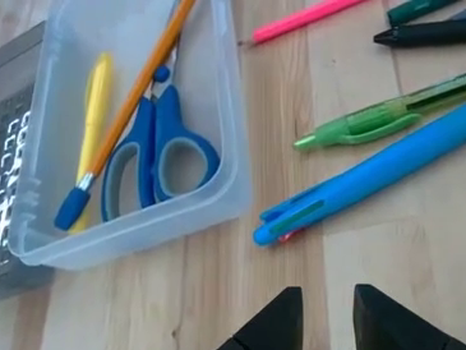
<question>Would the yellow marker at (x=98, y=88) mostly fit inside a crop of the image's right half?</question>
<answer>no</answer>
<question>In the camera's view, would moving the gripper a little to the left bring it sideways nearer to the yellow marker at (x=98, y=88)?</question>
<answer>yes</answer>
<question>After turning the picture upside down, would the pink marker at (x=296, y=19) end up nearer the bottom edge than the yellow marker at (x=98, y=88)?</question>
<answer>yes</answer>
